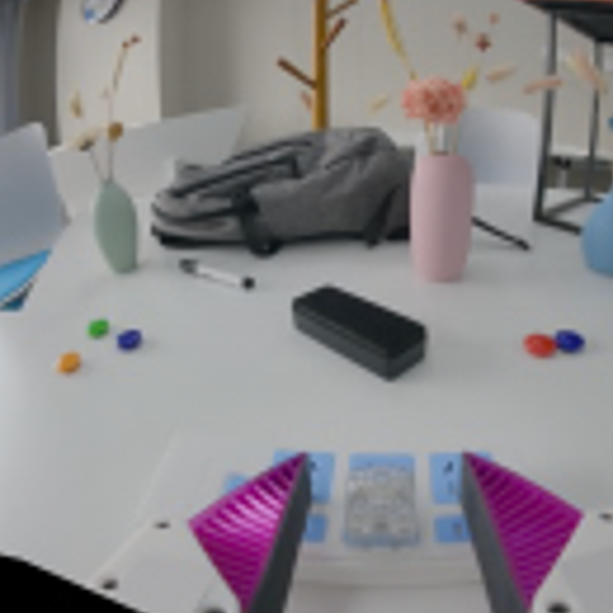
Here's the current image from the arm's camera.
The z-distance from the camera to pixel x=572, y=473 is 21.4cm.
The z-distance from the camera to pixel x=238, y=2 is 217.7cm.
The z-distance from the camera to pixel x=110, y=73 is 216.5cm.
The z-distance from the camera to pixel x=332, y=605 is 16.9cm.
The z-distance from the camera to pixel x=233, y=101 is 253.5cm.
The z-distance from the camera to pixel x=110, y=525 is 21.8cm.
